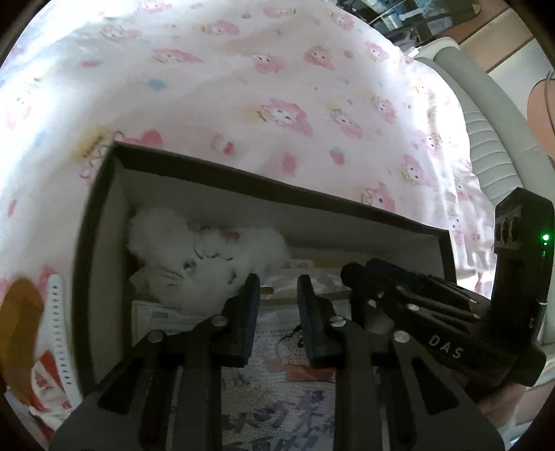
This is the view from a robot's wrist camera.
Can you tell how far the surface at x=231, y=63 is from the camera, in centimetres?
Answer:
26.6 centimetres
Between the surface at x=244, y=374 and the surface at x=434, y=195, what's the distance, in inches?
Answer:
21.2 inches
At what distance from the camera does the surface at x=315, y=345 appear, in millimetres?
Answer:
73 millimetres
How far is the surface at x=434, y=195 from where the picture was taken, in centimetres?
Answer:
41.8 centimetres
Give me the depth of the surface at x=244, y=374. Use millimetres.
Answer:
124 millimetres
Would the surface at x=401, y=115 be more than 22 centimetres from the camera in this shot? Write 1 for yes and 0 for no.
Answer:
1
